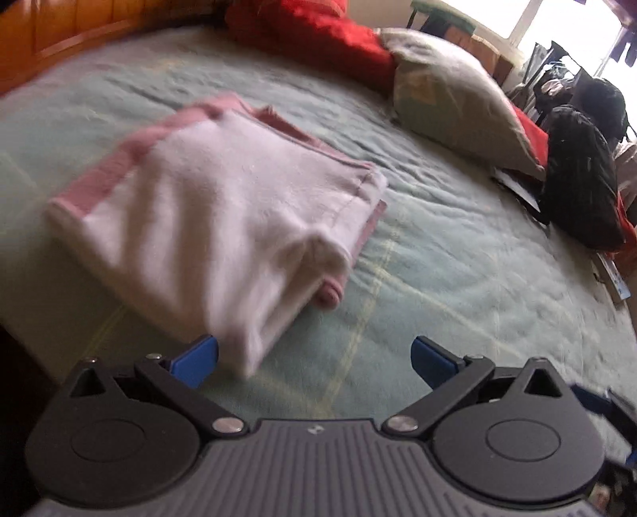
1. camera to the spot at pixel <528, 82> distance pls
131.8 cm
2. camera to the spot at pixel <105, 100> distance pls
29.8 cm
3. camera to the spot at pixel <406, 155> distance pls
46.4 cm
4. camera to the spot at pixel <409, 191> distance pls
38.3 cm
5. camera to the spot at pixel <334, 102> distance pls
50.8 cm
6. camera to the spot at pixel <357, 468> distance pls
4.7 cm
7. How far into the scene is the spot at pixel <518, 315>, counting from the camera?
30.9 cm
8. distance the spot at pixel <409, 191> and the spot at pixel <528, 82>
197.6 cm
